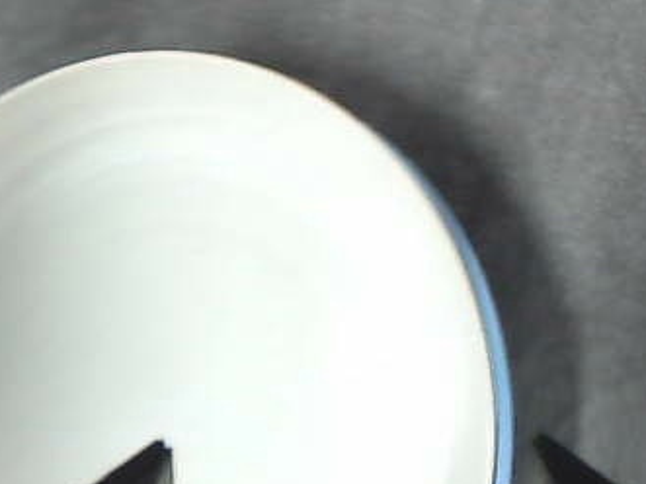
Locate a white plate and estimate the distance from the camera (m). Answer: <143, 395>, 0.263 m
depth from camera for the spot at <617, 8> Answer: 0.238 m, roughly.
